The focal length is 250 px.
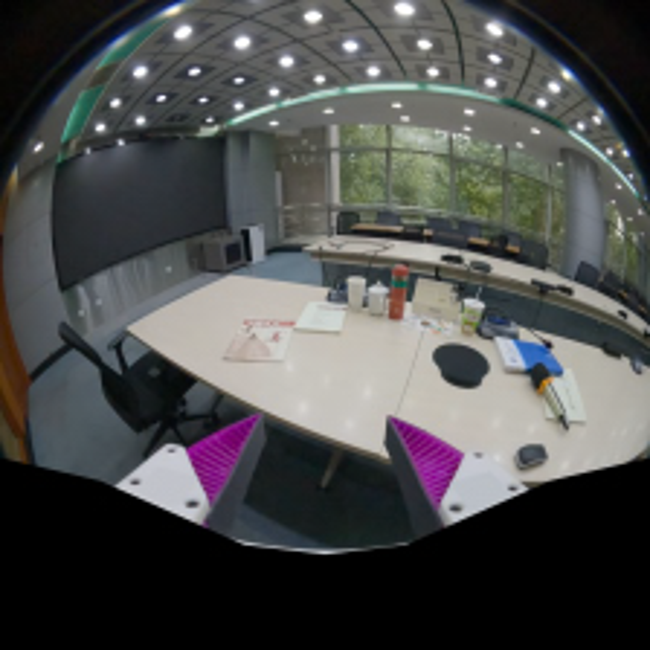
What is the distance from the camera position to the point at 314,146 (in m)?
4.750

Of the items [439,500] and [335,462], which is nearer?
[439,500]

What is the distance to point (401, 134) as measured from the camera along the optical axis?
411.4 cm

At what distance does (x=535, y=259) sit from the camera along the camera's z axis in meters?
2.415

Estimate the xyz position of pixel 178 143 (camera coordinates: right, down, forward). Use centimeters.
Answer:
(-268.7, -330.2, 308.6)

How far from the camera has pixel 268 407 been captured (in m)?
0.621

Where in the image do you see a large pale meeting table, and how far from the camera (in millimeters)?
[320, 378], 721 millimeters

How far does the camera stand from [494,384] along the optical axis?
0.643 metres

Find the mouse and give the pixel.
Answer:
[529,457]

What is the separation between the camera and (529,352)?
28.31 inches

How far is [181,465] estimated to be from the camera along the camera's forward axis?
0.082m

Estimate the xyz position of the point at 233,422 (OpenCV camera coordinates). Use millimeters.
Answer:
(-586, 625, 1463)

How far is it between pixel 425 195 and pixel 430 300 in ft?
15.603

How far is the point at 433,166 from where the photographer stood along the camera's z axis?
4.246 metres

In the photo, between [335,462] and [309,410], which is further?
[335,462]

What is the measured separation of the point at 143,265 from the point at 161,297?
65.9 cm

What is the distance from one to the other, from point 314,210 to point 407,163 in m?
2.399

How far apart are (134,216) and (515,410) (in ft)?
15.825
